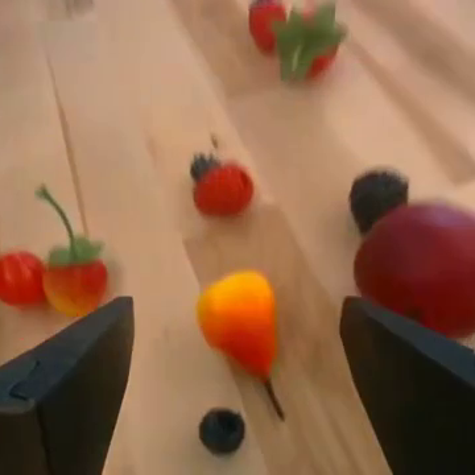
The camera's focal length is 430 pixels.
Prompt: what's the side-to-side gap from the fingers to the red round fruit @ (433, 268)
Answer in centimetres. Positive means right.
Response: 5.8

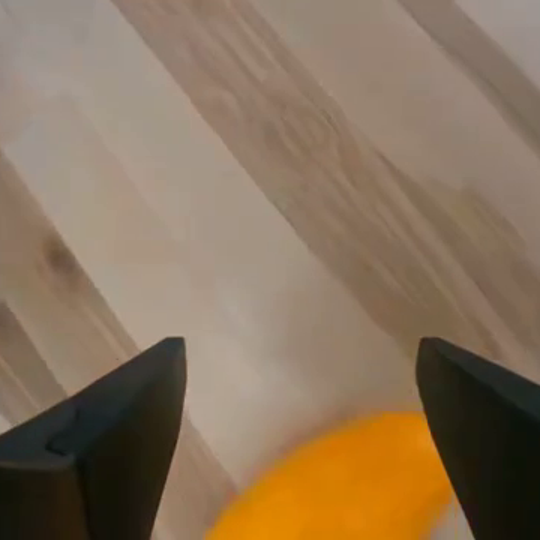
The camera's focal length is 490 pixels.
Prompt: what's the side-to-side gap from the fingers to the long orange-yellow fruit @ (360, 479)
Answer in centimetres. Positive means right.
Response: 2.0

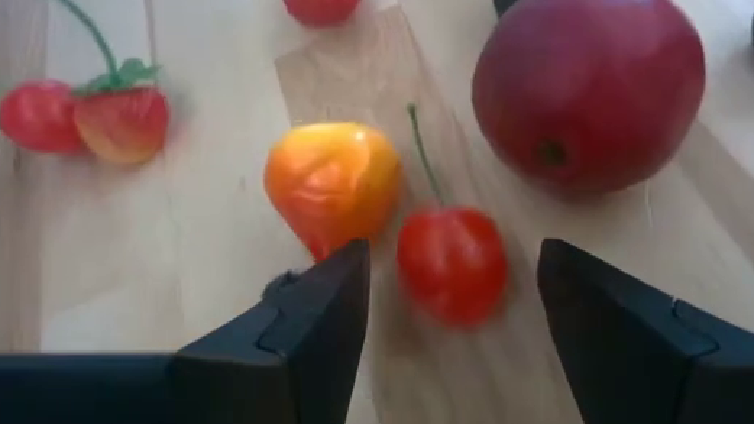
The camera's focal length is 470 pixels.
Prompt: what's the side-to-side gap from the fingers to the small red cherry
Answer in centimetres. Positive means right.
Response: -0.4

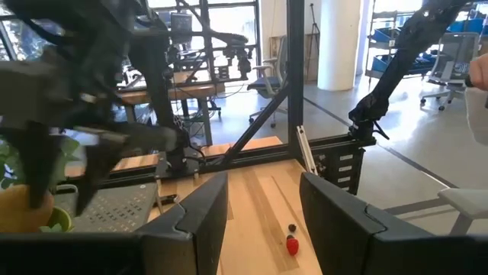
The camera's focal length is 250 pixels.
Prompt: what's the side-to-side gap from the fingers to the small dark berry @ (290, 228)
Answer in centimetres. Count right as positive.
Response: 8.1

